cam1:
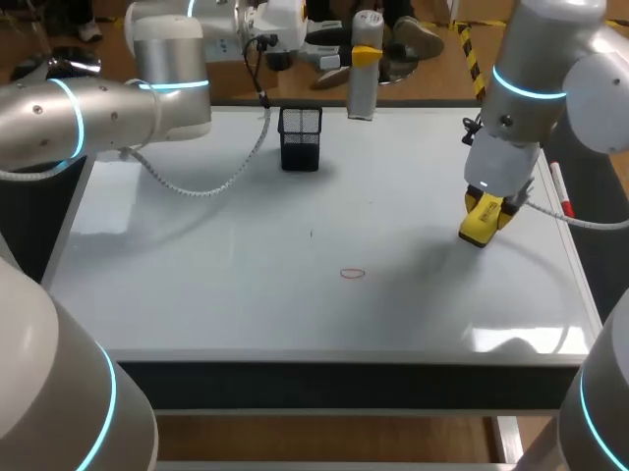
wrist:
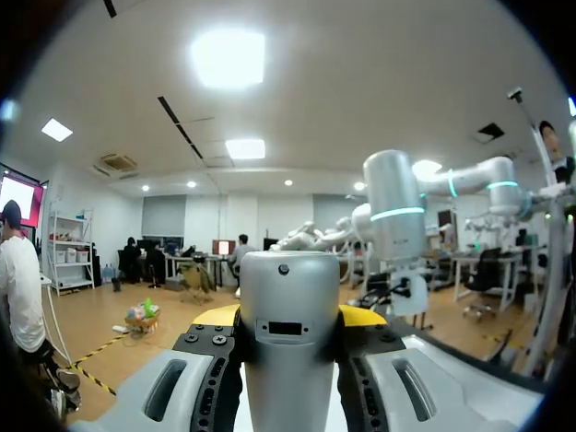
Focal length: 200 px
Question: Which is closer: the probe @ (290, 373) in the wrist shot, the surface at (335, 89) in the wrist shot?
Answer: the probe @ (290, 373) in the wrist shot

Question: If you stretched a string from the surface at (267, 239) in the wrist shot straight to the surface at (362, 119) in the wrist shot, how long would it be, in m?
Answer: ~3.16 metres

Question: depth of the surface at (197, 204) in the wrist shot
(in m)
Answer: ~4.74 metres

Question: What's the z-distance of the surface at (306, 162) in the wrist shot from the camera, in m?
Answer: ~3.65 metres

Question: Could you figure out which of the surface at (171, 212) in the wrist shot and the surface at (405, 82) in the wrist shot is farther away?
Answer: the surface at (171, 212) in the wrist shot

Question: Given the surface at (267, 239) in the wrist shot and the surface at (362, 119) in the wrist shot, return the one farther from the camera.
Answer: the surface at (267, 239) in the wrist shot

